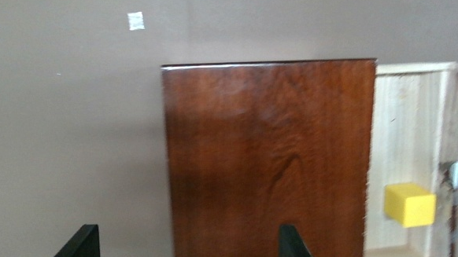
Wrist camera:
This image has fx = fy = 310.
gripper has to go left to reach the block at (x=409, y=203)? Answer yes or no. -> No
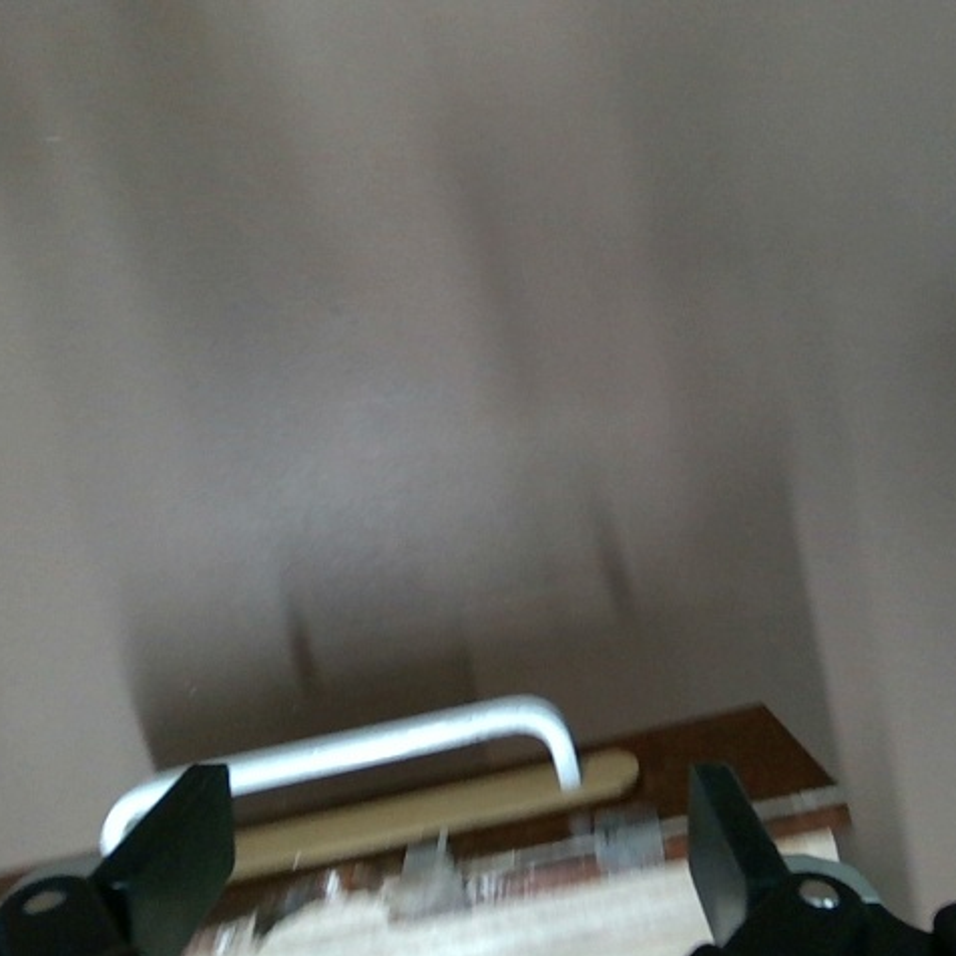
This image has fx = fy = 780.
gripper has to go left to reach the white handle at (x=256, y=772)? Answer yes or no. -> Yes
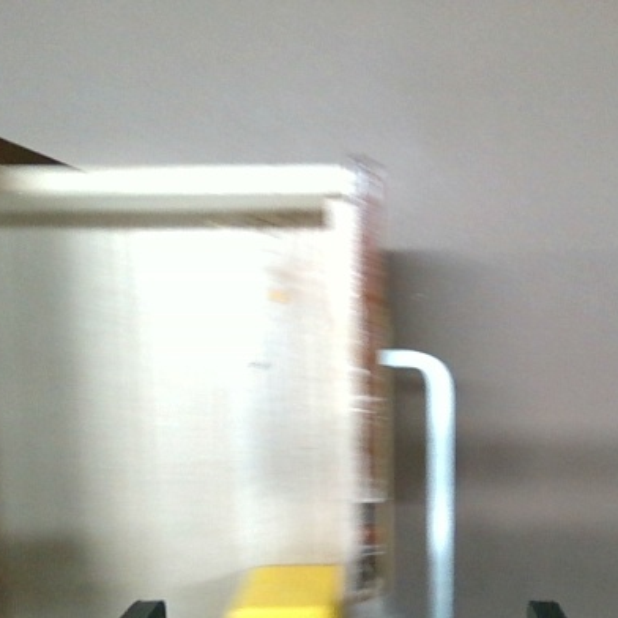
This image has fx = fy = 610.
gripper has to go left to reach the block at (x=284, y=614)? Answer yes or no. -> Yes
